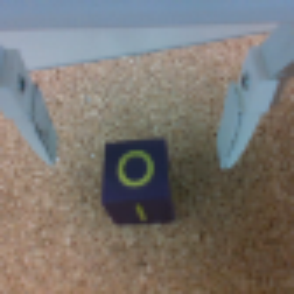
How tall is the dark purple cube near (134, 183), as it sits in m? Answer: Roughly 0.036 m
